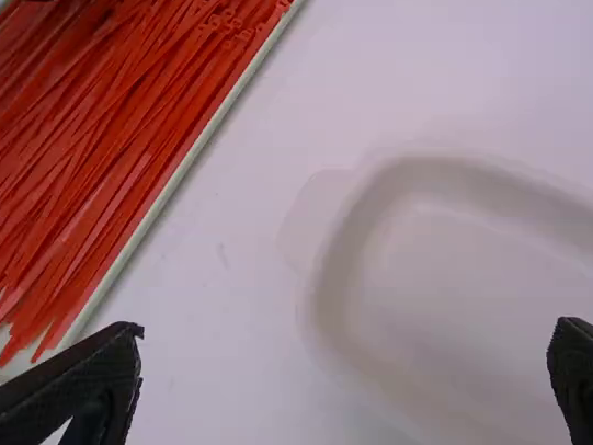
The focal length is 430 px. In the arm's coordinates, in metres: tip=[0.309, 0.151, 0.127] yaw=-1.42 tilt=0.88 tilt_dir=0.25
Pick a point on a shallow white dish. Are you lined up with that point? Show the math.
Shallow white dish: pixel (354, 177)
Going straight down, the gripper lands at: (385, 365)
Gap right in the picture ≈ -0.010 m
Gap up in the picture ≈ 0.098 m
Picture right, in the arm's axes = (cos(yaw), sin(yaw)) = (cos(-1.42), sin(-1.42)) = (0.150, -0.989)
Picture up, in the arm's axes = (-sin(yaw), cos(yaw)) = (0.989, 0.150)
Move = gap right × picture right + gap up × picture up = -0.010 × (0.150, -0.989) + 0.098 × (0.989, 0.150) = (0.095, 0.025) m
Goal = tip + move = (0.309, 0.151) + (0.095, 0.025) = (0.404, 0.176) m
Length of the move = √(0.095² + 0.025²) = 0.098 m
Lined up (within 0.02 m)? 0.098 ≥ 0.02, so no
